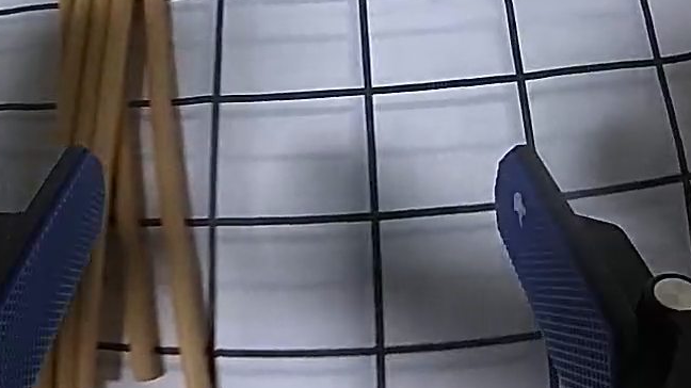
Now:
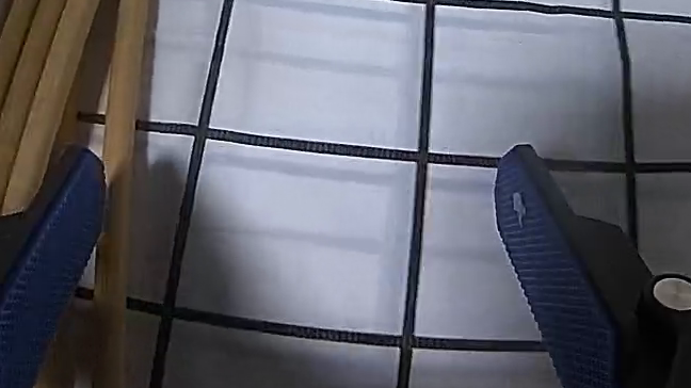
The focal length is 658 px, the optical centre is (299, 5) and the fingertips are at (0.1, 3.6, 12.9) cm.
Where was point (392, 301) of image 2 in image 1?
[363, 190]
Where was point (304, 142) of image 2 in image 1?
[287, 94]
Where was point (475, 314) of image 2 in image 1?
[426, 191]
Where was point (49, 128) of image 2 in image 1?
[113, 117]
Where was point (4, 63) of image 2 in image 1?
[72, 78]
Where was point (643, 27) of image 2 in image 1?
out of view
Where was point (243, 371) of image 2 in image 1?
[271, 254]
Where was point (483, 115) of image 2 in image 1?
[411, 55]
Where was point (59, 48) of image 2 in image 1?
[109, 60]
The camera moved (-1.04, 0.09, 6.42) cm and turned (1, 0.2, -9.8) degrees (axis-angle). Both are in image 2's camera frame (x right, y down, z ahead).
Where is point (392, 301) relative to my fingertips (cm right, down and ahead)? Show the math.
Match in image 1: (363, 190)
Lens distortion: too large to triangulate
Estimated depth ~ 11.9 cm
Right of the camera ~ 1.8 cm
Down from the camera ~ 5.8 cm
Offset = (right, down, depth) - fingertips = (1.8, 5.8, 11.9) - (0.1, 3.6, 12.9) = (1.7, 2.2, -1.0) cm
Would the fingertips close on that exact spot? no
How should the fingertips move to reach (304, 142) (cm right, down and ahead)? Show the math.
Match in image 1: (287, 94)
Lens distortion: small
Corrected for the turn = (287, 94) rotated by (-1, -0.2, 9.8) degrees = (269, 102)
Disparity in y = 102 - 142 = -40 px
Pixels from centre = 102 - 5 = 97 px
Depth = (focal length * move down - pixels from centre * move ahead) / disparity = (658 * 0.09 - 97 * 6.42) / (-40) = (59.22 - 622.74) / (-40) = -563.52 / (-40) = 14.1 cm
Right of the camera = (x - centre x) * depth / focal length = (304 - 299) * 14.1 / 658 = 0.1 cm
Down from the camera = (y - centre y) * depth / focal length = (142 - 5) * 14.1 / 658 = 2.9 cm
Offset = (right, down, depth) - fingertips = (0.1, 2.9, 14.1) - (0.1, 3.6, 12.9) = (0.0, -0.7, 1.2) cm
Would the fingertips close on that exact spot? maybe
